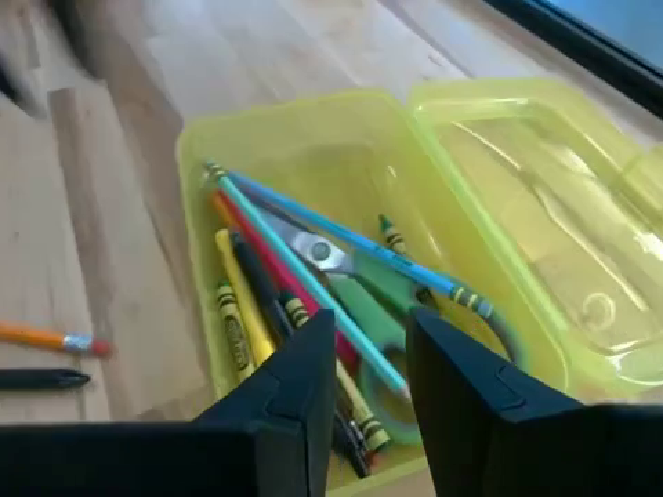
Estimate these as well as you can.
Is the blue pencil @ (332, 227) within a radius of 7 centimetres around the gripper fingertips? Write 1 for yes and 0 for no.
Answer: 0
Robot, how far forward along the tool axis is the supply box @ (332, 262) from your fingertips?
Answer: 12.5 centimetres or so.
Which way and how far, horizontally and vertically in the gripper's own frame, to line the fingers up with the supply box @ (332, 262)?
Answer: You'd move 0.7 centimetres to the left and 3.4 centimetres down.
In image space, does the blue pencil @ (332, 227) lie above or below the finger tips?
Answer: In the shot, the blue pencil @ (332, 227) is above the finger tips.
